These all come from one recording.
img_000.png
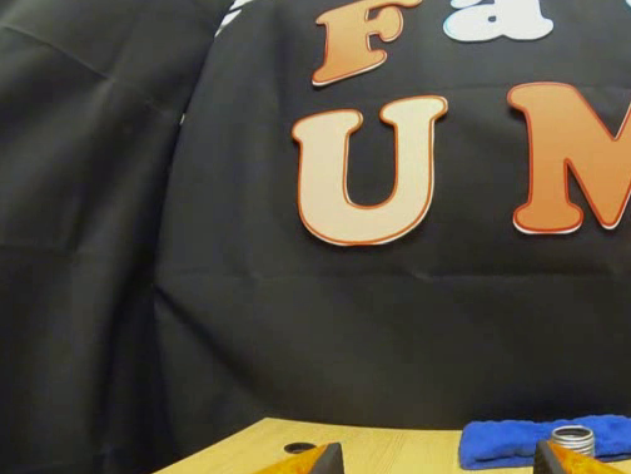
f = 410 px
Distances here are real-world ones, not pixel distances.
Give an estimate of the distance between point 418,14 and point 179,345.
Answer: Straight line: 100.1 cm.
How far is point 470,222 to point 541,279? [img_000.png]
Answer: Somewhere around 16.2 cm.
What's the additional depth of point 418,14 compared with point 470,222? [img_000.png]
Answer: Estimated 17.4 cm.
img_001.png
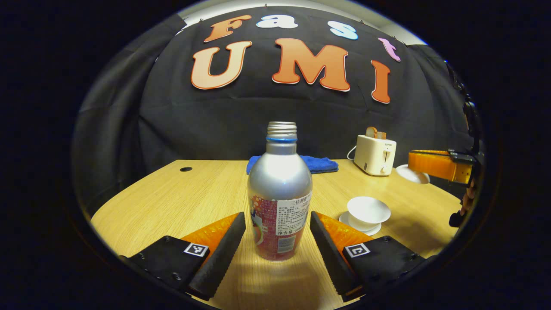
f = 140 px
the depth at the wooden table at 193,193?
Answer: Maybe 31.3 cm.
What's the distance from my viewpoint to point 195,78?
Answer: It's 47.2 cm away.
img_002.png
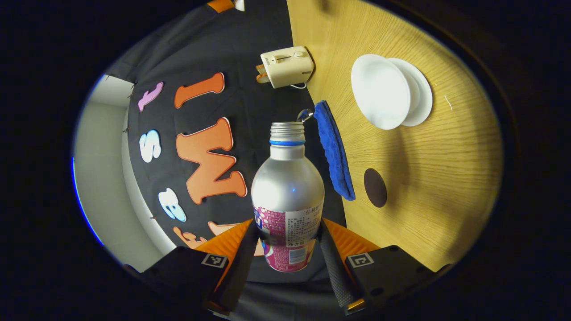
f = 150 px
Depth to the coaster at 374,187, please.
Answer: Approximately 27.2 cm.
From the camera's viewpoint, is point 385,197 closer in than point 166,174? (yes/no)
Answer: yes
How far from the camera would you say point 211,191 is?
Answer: Somewhere near 56.9 cm.
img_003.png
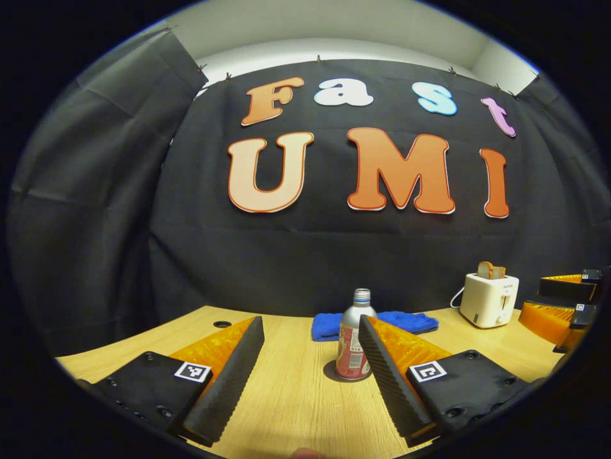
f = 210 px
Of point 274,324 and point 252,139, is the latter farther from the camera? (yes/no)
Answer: yes
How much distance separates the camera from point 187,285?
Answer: 62.7 cm from the camera.
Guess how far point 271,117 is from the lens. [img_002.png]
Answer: Looks like 58.7 cm.
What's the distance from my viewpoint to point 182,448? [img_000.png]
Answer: Its depth is about 79.3 cm.
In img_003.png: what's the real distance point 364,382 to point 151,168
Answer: 103.5 cm
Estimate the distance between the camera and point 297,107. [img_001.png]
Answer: Depth: 56.5 cm.
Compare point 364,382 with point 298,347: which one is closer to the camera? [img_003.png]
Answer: It's point 364,382.
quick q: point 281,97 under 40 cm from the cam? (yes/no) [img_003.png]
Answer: no
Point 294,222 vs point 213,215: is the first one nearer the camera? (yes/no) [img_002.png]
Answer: yes
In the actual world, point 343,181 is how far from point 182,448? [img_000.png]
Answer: Best guess: 76.8 cm.
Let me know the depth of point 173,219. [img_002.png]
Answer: 62.2 cm.
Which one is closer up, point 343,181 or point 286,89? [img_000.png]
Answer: Point 343,181 is nearer the lens.
